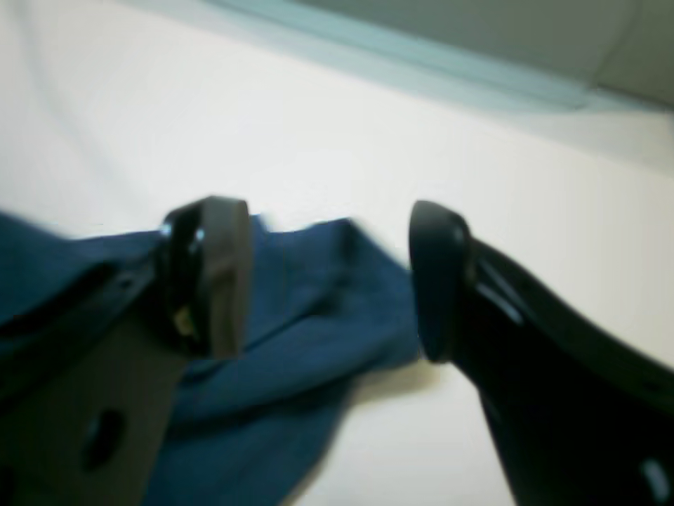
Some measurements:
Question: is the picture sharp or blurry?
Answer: it's pretty blurry all over.

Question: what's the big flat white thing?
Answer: it looks like a tabletop or some similar flat work surface.

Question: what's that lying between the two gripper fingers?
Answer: a piece of crumpled cloth

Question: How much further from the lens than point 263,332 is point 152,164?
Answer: Roughly 7.9 cm

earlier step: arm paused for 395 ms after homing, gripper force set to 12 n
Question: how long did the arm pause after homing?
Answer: 395 ms

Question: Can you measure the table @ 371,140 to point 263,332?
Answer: Roughly 22.7 cm

